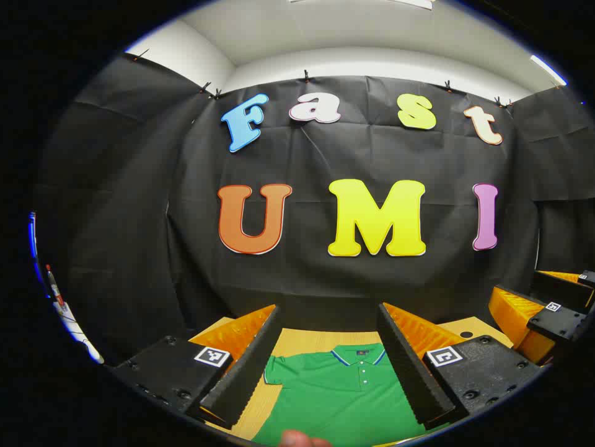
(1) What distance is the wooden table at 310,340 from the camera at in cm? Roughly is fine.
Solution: 55
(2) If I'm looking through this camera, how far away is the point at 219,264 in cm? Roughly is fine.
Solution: 69
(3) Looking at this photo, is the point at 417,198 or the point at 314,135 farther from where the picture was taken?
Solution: point at 314,135
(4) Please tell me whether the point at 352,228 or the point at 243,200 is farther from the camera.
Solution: point at 243,200
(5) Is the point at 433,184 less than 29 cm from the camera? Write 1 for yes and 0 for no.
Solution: 0
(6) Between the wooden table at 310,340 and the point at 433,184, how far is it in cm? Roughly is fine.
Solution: 73
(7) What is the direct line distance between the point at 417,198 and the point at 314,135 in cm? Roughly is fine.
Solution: 44
